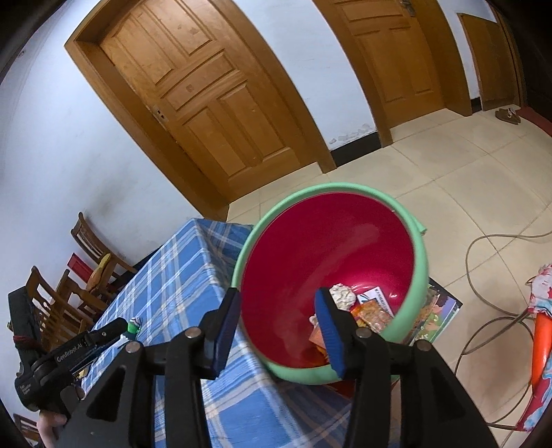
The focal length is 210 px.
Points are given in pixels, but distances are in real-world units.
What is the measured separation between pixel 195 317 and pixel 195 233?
19.8 cm

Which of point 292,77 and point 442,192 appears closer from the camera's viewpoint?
point 442,192

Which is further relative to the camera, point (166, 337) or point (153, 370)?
point (166, 337)

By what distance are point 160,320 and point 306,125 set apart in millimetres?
1176

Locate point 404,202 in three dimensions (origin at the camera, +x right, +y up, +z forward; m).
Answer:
(0.593, 0.174, 0.845)

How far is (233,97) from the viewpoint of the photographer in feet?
3.685

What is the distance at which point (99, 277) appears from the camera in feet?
4.222

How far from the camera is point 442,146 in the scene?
0.895 m

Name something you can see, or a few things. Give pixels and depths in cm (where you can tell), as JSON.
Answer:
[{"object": "crumpled paper ball", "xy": [342, 295], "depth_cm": 39.9}, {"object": "cable", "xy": [467, 259]}, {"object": "picture book", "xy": [438, 314], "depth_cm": 30.3}]

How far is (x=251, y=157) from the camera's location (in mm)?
1442

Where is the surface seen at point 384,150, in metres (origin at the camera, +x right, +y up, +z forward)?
(0.694, 0.575, 1.151)

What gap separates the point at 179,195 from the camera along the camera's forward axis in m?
1.357

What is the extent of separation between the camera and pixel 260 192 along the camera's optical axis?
1568 mm

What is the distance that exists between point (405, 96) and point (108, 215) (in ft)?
8.382

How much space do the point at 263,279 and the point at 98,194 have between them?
5.689 ft

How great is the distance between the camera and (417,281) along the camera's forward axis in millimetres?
140

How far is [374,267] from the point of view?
37.2 cm

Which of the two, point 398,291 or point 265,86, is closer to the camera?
point 398,291
